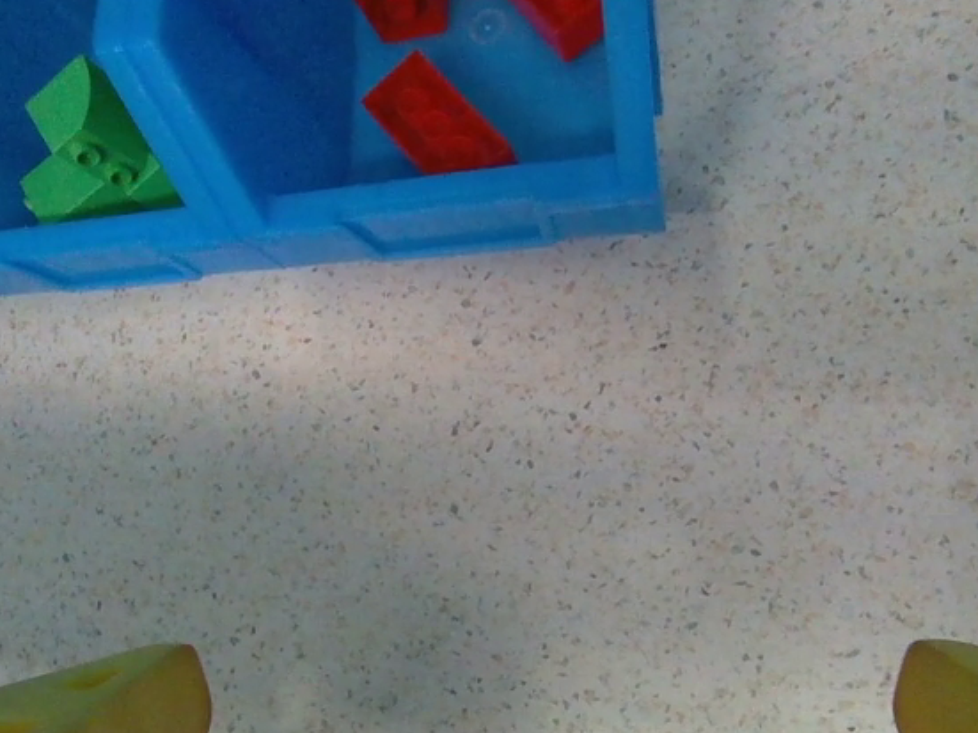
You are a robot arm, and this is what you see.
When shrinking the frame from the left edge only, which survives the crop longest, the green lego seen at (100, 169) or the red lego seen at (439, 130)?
the red lego
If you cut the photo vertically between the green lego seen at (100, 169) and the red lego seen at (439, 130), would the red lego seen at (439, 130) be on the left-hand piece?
no
